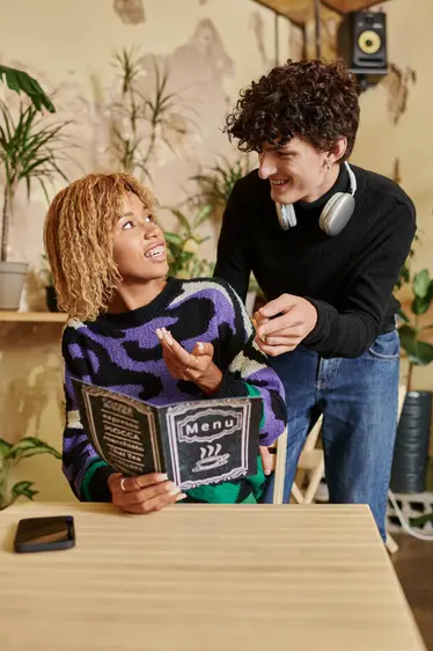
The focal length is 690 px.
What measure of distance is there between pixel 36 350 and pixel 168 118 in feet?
4.30

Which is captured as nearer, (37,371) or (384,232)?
(384,232)

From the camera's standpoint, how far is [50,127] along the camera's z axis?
2.93 m

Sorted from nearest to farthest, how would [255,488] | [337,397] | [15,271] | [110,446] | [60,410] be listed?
1. [110,446]
2. [255,488]
3. [337,397]
4. [15,271]
5. [60,410]

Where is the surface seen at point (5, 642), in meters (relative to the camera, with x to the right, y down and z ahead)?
(-0.23, 0.34, 0.74)

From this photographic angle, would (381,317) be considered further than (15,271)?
No

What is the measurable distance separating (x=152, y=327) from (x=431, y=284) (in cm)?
232

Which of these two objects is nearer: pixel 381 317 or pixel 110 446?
pixel 110 446

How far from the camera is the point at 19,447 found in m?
2.53

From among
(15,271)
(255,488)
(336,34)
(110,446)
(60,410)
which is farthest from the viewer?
(336,34)

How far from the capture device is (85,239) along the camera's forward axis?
1.35 metres

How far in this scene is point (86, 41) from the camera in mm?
3053

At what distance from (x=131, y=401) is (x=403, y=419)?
2507 mm

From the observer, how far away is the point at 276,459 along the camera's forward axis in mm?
1631

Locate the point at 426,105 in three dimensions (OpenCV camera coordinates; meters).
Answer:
(1.14, -1.19, 3.76)

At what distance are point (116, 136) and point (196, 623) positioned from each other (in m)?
2.71

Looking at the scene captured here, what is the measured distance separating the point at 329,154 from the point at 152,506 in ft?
2.70

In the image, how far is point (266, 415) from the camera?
1.32 m

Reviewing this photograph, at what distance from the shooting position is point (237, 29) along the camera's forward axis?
3.72 metres

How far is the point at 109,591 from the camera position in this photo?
0.85 m

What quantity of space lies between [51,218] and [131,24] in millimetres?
2187

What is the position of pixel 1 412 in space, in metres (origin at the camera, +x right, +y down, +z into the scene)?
(-0.90, 0.36, 2.88)

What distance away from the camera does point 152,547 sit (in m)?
1.00
